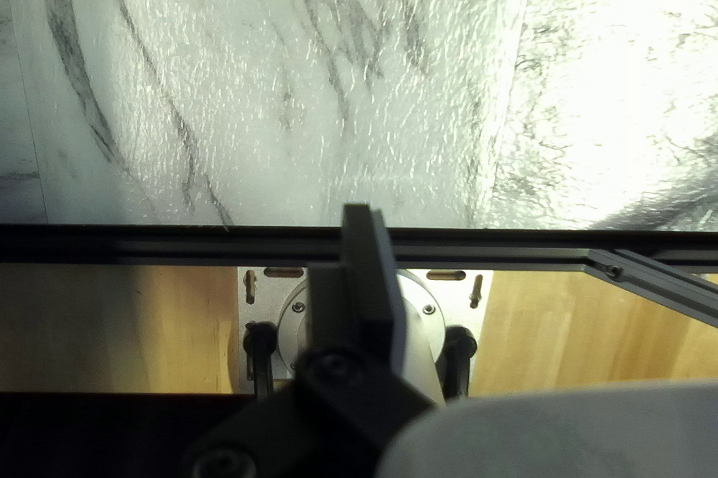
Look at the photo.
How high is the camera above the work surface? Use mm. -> 440 mm.
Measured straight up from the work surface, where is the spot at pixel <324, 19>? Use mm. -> 0 mm.
